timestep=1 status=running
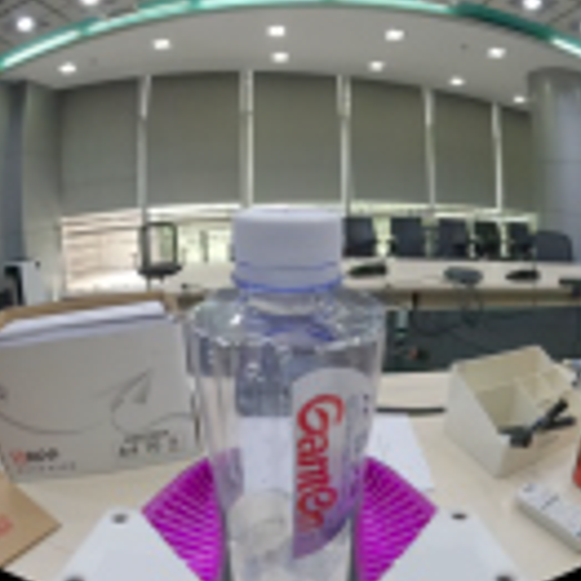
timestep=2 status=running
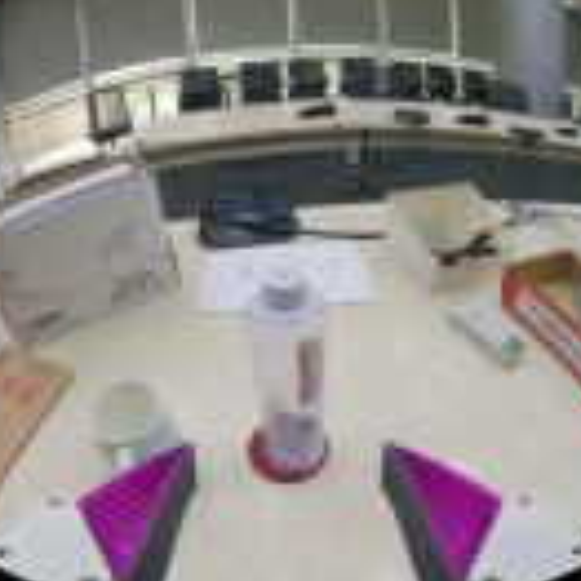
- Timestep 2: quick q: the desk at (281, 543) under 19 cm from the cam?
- nope
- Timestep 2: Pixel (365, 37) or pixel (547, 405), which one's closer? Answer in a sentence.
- Between pixel (547, 405) and pixel (365, 37), the one closer to the camera is pixel (547, 405).
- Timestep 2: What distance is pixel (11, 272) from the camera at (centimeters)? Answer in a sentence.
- The camera sees pixel (11, 272) at a depth of 48 cm.
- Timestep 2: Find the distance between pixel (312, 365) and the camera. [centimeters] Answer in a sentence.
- The camera sees pixel (312, 365) at a depth of 29 cm.
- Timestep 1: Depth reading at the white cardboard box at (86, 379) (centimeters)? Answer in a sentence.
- Measured from the camera, the white cardboard box at (86, 379) is 44 cm away.
